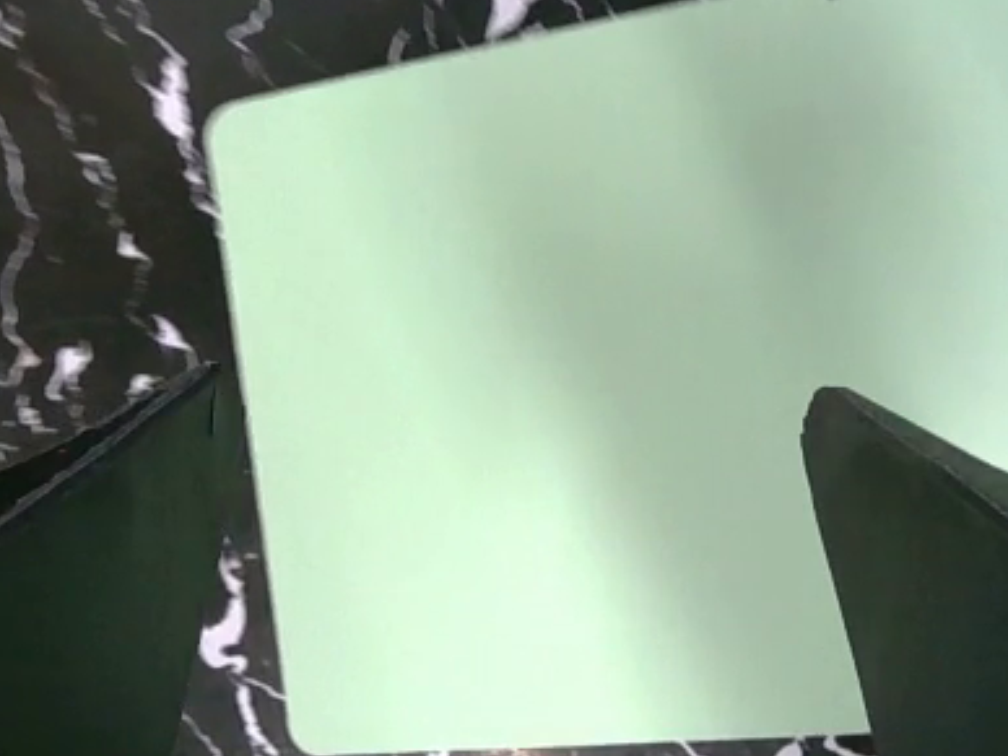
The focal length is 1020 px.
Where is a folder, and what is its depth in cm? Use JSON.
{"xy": [554, 276], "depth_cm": 31.4}
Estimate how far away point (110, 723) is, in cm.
10.7
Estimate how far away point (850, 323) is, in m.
0.293
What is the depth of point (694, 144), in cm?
30.4
